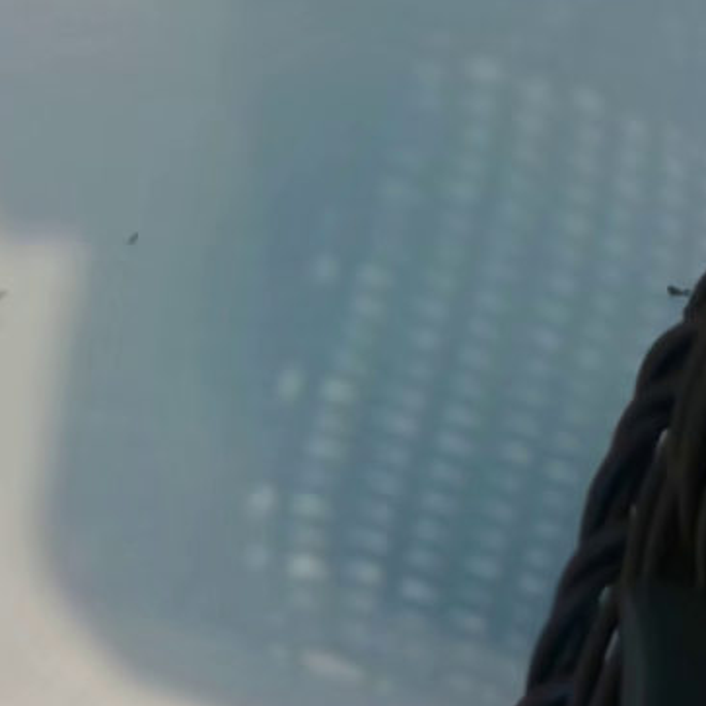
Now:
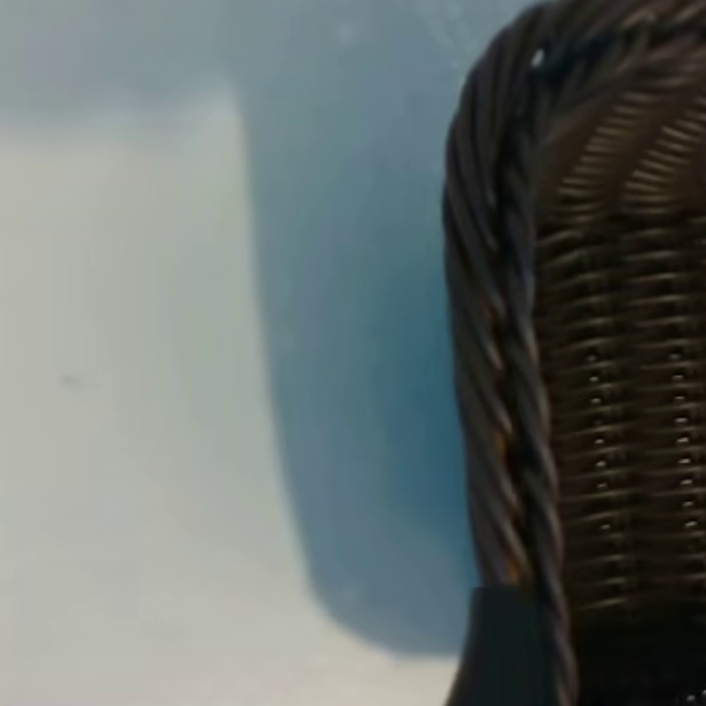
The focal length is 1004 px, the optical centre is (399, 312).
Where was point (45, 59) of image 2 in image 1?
out of view
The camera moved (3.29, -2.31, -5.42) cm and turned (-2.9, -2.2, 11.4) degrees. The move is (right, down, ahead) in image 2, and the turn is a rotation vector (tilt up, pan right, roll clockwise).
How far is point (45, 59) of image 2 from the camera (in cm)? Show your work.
Match in image 1: out of view, so can't triangulate
Depth ≈ 12.8 cm
